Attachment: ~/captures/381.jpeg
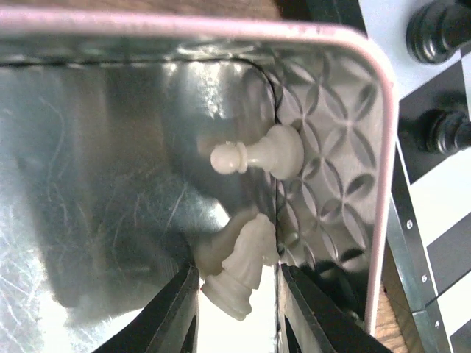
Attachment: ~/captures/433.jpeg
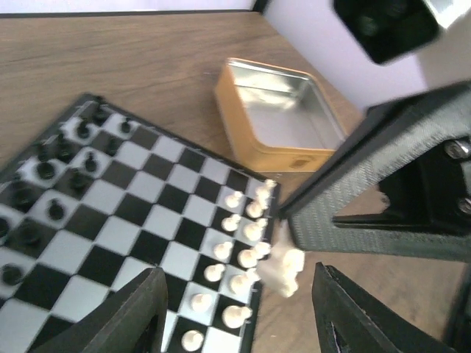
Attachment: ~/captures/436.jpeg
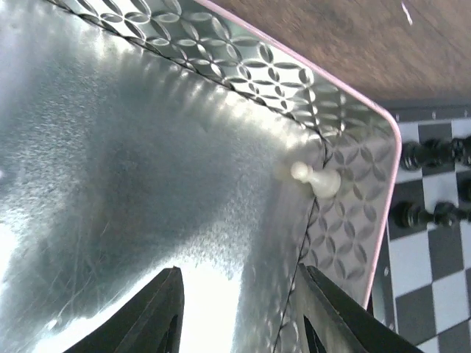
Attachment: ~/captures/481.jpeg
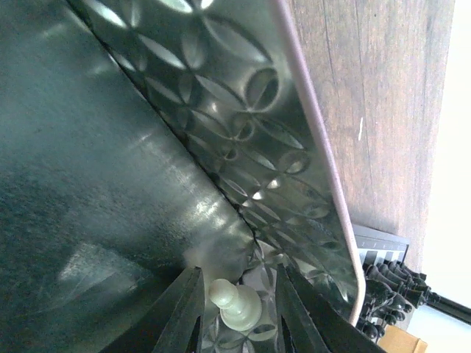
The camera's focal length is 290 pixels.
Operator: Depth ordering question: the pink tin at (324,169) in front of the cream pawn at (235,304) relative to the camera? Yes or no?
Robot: yes
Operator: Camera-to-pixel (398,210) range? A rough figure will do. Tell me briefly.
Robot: Maybe 33 centimeters.
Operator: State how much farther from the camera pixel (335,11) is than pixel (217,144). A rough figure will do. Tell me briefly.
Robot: 6 centimeters.
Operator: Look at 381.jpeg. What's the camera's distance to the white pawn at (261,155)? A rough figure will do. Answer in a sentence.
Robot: I'd say 8 centimeters.
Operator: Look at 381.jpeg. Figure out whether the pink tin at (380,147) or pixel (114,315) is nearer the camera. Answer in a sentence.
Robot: The pink tin at (380,147) sits closer.
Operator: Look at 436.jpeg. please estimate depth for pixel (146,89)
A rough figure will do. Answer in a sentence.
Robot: I'd estimate 12 centimeters.
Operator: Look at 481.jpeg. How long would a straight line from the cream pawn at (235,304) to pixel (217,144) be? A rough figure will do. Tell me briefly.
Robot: Straight line: 6 centimeters.
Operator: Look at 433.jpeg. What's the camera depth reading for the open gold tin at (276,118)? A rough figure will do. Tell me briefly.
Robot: 51 centimeters from the camera.
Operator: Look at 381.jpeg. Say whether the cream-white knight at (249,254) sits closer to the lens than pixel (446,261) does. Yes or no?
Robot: yes
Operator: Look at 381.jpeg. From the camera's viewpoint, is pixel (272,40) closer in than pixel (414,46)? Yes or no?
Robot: yes
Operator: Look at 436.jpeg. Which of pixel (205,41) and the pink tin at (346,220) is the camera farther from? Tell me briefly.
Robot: The pink tin at (346,220), by depth.
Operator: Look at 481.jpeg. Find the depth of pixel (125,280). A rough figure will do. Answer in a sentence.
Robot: Pixel (125,280) sits about 8 centimeters away.
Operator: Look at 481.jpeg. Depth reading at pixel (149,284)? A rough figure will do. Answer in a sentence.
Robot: Pixel (149,284) sits about 9 centimeters away.
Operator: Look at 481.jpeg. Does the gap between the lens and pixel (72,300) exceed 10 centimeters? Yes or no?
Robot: no
